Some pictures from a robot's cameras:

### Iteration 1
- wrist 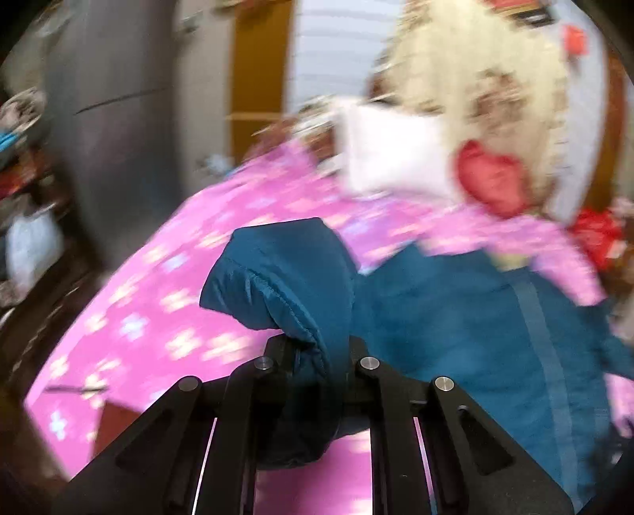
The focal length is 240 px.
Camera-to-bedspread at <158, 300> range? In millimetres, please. Approximately 308 mm.
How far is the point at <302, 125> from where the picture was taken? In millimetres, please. Approximately 809 mm.
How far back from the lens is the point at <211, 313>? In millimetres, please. Approximately 309 mm.

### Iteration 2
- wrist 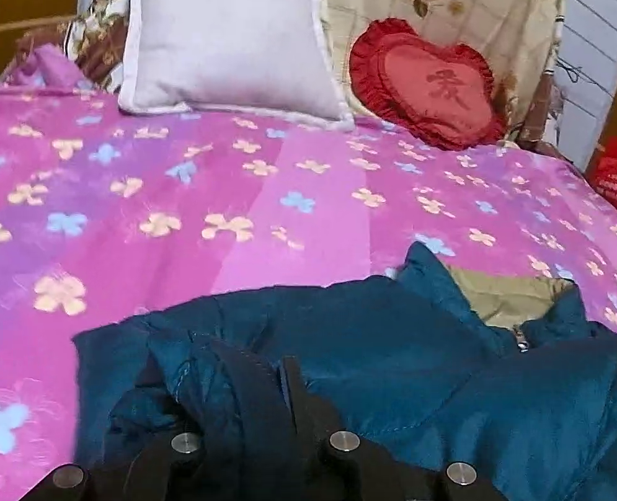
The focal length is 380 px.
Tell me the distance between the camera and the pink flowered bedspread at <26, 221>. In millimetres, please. Approximately 261 mm.
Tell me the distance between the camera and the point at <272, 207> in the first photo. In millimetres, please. Approximately 522 mm.
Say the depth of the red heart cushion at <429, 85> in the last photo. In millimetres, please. Approximately 843 mm.
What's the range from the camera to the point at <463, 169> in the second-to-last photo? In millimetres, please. Approximately 833 mm.
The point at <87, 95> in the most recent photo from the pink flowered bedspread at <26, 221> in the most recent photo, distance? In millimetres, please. Approximately 427 mm.
